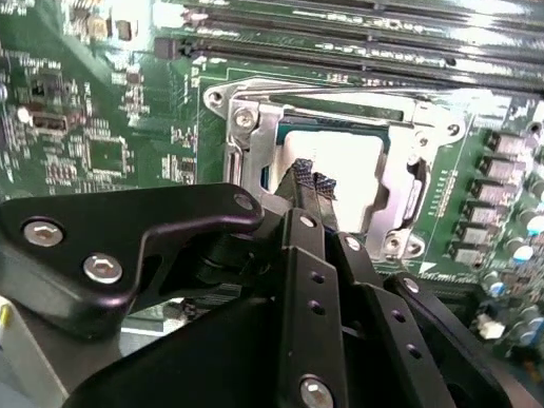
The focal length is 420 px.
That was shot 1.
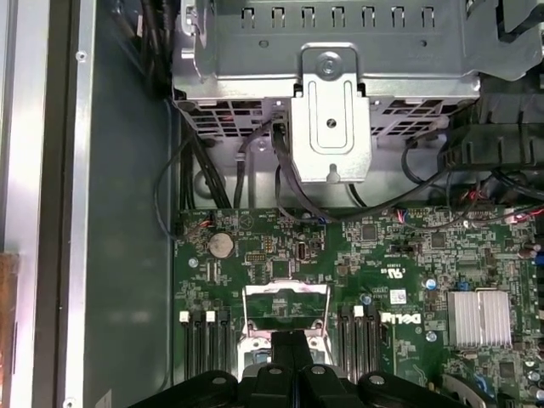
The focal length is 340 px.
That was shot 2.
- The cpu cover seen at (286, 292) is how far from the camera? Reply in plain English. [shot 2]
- As far as I can tell, the cpu cover seen at (286, 292) is 277 mm from the camera.
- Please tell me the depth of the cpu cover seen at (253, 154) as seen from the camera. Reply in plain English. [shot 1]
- The cpu cover seen at (253, 154) appears at a camera distance of 168 mm.
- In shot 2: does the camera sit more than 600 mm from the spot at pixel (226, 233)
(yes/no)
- no
